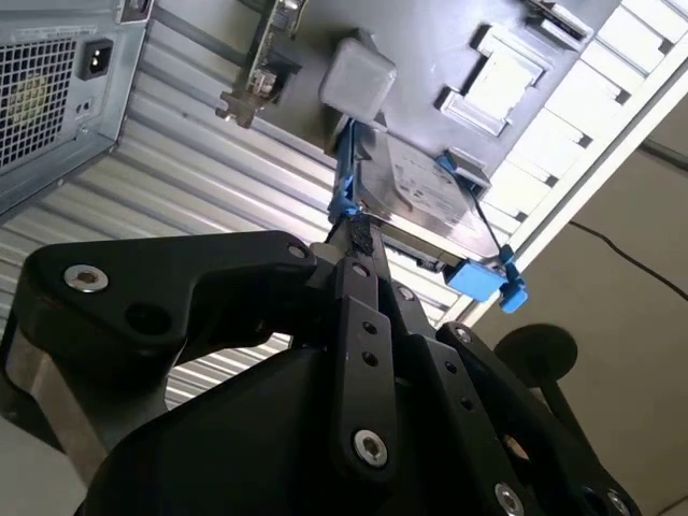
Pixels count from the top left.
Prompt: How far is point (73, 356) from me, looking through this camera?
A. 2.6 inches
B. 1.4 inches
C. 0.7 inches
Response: A.

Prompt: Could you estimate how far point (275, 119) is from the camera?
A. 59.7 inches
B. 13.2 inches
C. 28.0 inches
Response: B.

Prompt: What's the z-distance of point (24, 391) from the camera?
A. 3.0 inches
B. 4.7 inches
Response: A.

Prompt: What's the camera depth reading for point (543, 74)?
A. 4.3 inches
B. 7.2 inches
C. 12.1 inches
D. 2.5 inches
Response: C.

